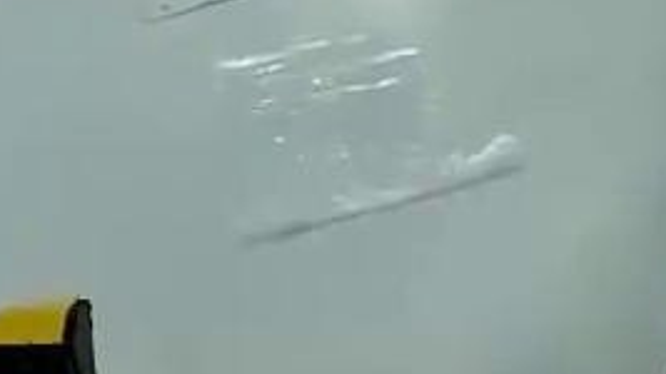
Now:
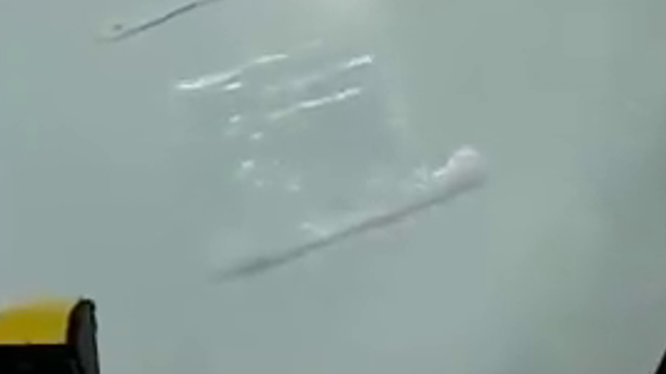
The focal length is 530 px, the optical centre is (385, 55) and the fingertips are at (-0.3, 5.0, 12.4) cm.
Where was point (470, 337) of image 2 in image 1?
[496, 316]
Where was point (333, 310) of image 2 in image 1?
[358, 282]
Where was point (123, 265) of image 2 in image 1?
[147, 239]
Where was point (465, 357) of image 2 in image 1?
[489, 336]
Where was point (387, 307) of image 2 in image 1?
[415, 282]
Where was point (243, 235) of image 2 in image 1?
[273, 206]
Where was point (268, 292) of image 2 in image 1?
[296, 264]
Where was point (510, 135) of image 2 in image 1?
[548, 127]
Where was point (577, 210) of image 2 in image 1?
[614, 202]
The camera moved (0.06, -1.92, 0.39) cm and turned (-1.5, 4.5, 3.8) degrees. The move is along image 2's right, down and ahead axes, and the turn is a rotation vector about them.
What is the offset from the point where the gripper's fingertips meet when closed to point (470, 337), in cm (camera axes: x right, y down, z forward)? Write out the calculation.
In image 1: (496, 316)
Lens distortion: too large to triangulate
Depth ≈ 21.1 cm
Right of the camera ≈ 3.8 cm
Down from the camera ≈ 12.6 cm
From the fingertips = (right, down, depth) − fingertips = (3.8, 12.6, 21.1) − (-0.3, 5.0, 12.4) = (4.1, 7.6, 8.7) cm
Between the fingers? no
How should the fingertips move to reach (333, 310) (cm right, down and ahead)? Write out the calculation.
In image 1: (358, 282)
Lens distortion: too large to triangulate
Depth ≈ 23.1 cm
Right of the camera ≈ -2.5 cm
Down from the camera ≈ 12.1 cm
From the fingertips = (right, down, depth) − fingertips = (-2.5, 12.1, 23.1) − (-0.3, 5.0, 12.4) = (-2.2, 7.1, 10.7) cm
Between the fingers? no
